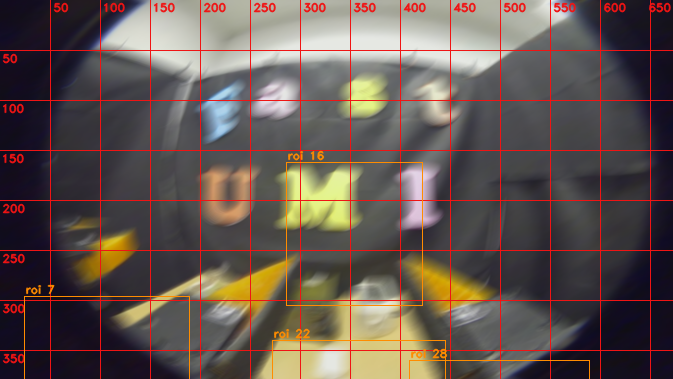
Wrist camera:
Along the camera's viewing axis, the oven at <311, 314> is 465 millimetres out.
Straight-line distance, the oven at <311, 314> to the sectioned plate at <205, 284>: 646 millimetres.
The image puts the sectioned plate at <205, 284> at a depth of 737 millimetres.
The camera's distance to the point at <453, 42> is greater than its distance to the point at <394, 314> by 381 millimetres.
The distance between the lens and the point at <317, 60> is 956 millimetres.
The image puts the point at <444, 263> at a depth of 846 millimetres.
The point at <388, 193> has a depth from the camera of 901 millimetres.
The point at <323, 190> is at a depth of 947 millimetres.
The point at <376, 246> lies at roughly 880 millimetres from the camera.
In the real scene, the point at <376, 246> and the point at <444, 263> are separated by 374 millimetres, point to point.
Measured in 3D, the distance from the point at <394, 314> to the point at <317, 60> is 1391 millimetres.
